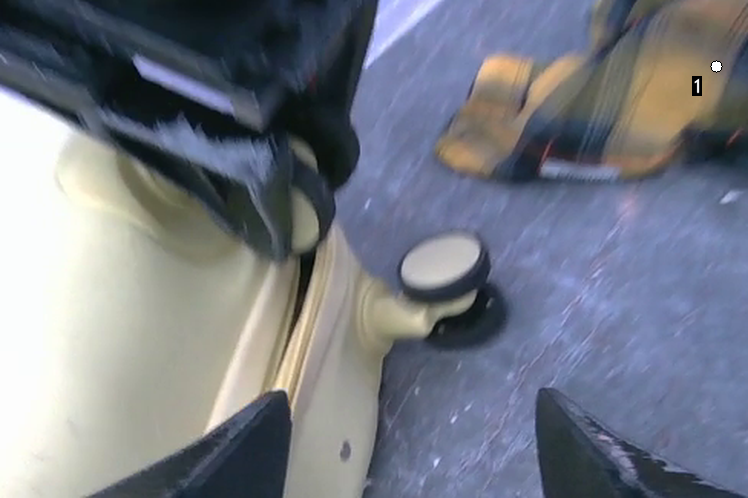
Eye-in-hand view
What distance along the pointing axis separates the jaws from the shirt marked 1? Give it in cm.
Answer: 23.3 cm
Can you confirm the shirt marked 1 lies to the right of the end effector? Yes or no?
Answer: yes
